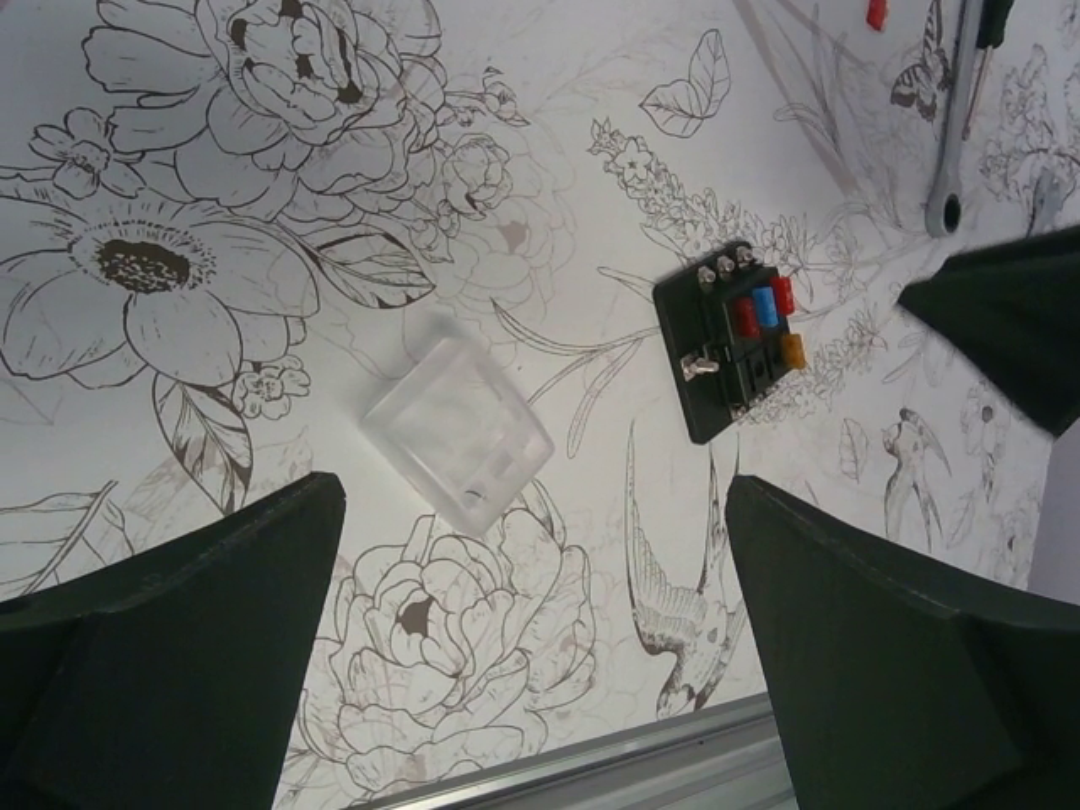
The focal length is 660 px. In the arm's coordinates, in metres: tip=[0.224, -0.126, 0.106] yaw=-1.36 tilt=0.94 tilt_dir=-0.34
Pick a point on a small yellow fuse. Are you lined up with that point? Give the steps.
Small yellow fuse: at (793, 353)
Spot straight below the gripper: (353, 430)
Gap right in the image: about 0.221 m
Gap up in the image: about 0.022 m
Image right, in the arm's axes = (cos(yaw), sin(yaw)) = (cos(-1.36), sin(-1.36)) = (0.209, -0.978)
Image up, in the arm's axes = (-sin(yaw), cos(yaw)) = (0.978, 0.209)
Move = gap right * image right + gap up * image up = 0.221 * (0.209, -0.978) + 0.022 * (0.978, 0.209) = (0.068, -0.212) m
New position = tip + move = (0.224, -0.126) + (0.068, -0.212) = (0.292, -0.338) m
Distance to move = sqrt(0.068^2 + (-0.212)^2) = 0.223 m
Lined up (within 0.02 m)? 0.223 >= 0.02, so no
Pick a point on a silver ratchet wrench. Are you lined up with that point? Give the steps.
Silver ratchet wrench: at (947, 194)
Spot straight below the gripper: (353, 430)
Gap right in the image: about 0.412 m
Gap up in the image: about 0.125 m
Image right, in the arm's axes = (cos(yaw), sin(yaw)) = (cos(-1.36), sin(-1.36)) = (0.209, -0.978)
Image up, in the arm's axes = (-sin(yaw), cos(yaw)) = (0.978, 0.209)
Move = gap right * image right + gap up * image up = 0.412 * (0.209, -0.978) + 0.125 * (0.978, 0.209) = (0.208, -0.377) m
New position = tip + move = (0.224, -0.126) + (0.208, -0.377) = (0.432, -0.503) m
Distance to move = sqrt(0.208^2 + (-0.377)^2) = 0.431 m
Lined up (within 0.02 m)? 0.431 >= 0.02, so no
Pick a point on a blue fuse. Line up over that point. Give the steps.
Blue fuse: at (763, 296)
Spot straight below the gripper: (353, 430)
Gap right in the image: about 0.192 m
Gap up in the image: about 0.051 m
Image right, in the arm's axes = (cos(yaw), sin(yaw)) = (cos(-1.36), sin(-1.36)) = (0.209, -0.978)
Image up, in the arm's axes = (-sin(yaw), cos(yaw)) = (0.978, 0.209)
Move = gap right * image right + gap up * image up = 0.192 * (0.209, -0.978) + 0.051 * (0.978, 0.209) = (0.090, -0.177) m
New position = tip + move = (0.224, -0.126) + (0.090, -0.177) = (0.314, -0.303) m
Distance to move = sqrt(0.090^2 + (-0.177)^2) = 0.199 m
Already lined up (within 0.02 m)? 0.199 >= 0.02, so no
